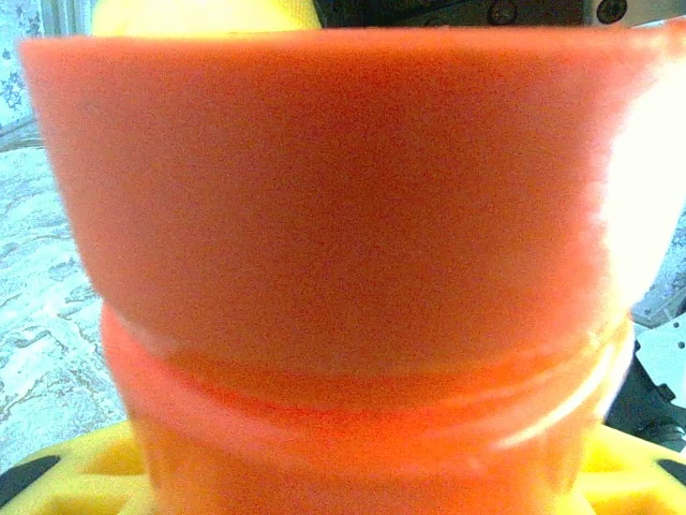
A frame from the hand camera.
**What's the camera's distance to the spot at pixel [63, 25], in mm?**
563 mm.

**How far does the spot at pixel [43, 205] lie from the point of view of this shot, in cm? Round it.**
47 cm.

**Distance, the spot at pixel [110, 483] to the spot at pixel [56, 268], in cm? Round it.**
44 cm.

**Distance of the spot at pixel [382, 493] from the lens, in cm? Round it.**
5 cm.

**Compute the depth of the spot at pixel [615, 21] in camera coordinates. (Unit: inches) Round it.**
4 in.

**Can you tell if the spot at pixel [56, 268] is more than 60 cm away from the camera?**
No.

